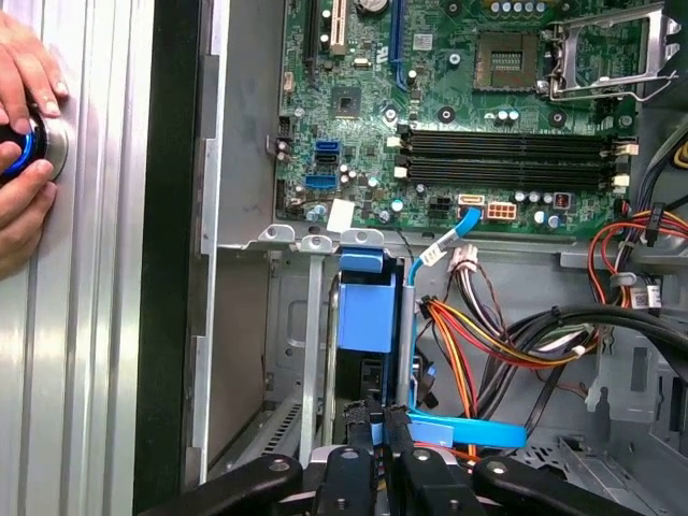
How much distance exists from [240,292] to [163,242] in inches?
4.26

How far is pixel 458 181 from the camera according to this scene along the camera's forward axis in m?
0.30

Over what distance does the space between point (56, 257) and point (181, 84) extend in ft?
0.92

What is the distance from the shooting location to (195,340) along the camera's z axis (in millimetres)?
167

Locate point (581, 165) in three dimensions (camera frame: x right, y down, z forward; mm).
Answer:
(161, -67, 287)

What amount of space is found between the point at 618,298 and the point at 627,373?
0.05 m

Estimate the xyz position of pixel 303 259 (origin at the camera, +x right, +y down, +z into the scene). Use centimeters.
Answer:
(-3.1, -0.3, 33.1)

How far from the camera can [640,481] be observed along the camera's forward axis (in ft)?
0.84

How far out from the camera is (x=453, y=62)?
296 mm

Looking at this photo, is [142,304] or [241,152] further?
[241,152]

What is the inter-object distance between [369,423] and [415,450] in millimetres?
30

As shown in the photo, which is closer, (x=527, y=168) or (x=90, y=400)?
(x=527, y=168)

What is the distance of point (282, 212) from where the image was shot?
0.32m

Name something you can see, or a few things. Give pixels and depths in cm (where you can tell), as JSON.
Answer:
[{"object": "disk", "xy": [366, 313], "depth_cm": 17.0}, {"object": "flat blue data cable", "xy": [468, 431]}]

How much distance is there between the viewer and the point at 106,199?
0.36 metres

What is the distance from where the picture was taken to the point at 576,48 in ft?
0.95

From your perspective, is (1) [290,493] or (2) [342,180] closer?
(1) [290,493]

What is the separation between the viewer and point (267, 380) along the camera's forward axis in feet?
1.09
